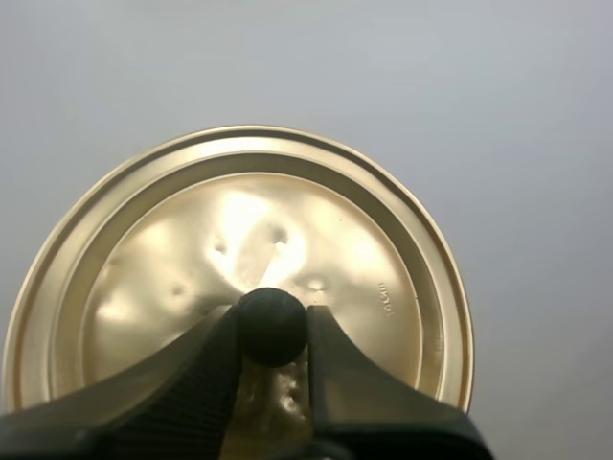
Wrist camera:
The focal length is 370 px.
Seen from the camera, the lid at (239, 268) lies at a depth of 14.3 centimetres.
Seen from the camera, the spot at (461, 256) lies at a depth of 37.6 centimetres.
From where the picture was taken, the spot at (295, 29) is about 36.3 centimetres away.
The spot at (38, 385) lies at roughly 12.8 centimetres from the camera.
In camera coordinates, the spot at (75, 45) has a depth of 34.3 centimetres.
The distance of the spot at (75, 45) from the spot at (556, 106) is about 47.7 centimetres.
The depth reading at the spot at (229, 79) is 35.6 centimetres.
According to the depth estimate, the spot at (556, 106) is 38.2 centimetres from the camera.
